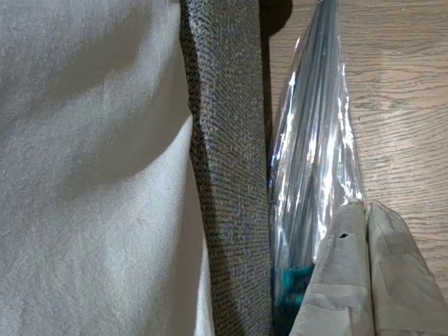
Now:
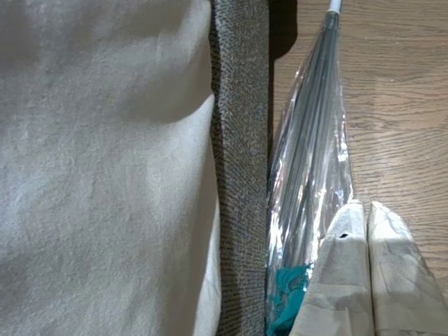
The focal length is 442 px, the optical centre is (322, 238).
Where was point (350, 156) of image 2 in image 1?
[356, 140]
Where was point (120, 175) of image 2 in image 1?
[66, 277]
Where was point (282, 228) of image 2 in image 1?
[287, 226]
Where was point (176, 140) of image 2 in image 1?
[144, 195]
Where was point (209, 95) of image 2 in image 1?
[186, 118]
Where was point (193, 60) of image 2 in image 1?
[159, 90]
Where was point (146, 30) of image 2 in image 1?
[86, 81]
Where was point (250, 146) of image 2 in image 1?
[243, 154]
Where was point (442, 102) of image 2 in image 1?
out of view
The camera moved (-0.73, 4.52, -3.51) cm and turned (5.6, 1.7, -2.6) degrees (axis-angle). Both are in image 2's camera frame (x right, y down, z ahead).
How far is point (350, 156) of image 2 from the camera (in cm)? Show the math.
Match in image 1: (356, 140)
Lens distortion: small
With the camera's turn undone = (356, 140) rotated by (-5.6, -1.7, 2.6) degrees = (346, 186)
Shift in y = 186 - 156 = 30 px
Pixels from centre = 186 - 238 = -52 px
Depth = (focal length · move down - pixels from centre · move ahead) / shift = (442 · 4.52 - (-52) · (-3.51)) / 30 = (1997.84 - 182.52) / 30 = 1815.32 / 30 = 60.5 cm
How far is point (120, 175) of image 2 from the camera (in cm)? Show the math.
Match in image 1: (66, 277)
Lens distortion: small
With the camera's turn undone = (66, 277) rotated by (-5.6, -1.7, 2.6) degrees = (42, 310)
Shift in y = 310 - 175 = 135 px
Pixels from centre = 310 - 238 = 72 px
Depth = (focal length · move down - pixels from centre · move ahead) / shift = (442 · 4.52 - 72 · (-3.51)) / 135 = (1997.84 - (-252.72)) / 135 = 2250.56 / 135 = 16.7 cm
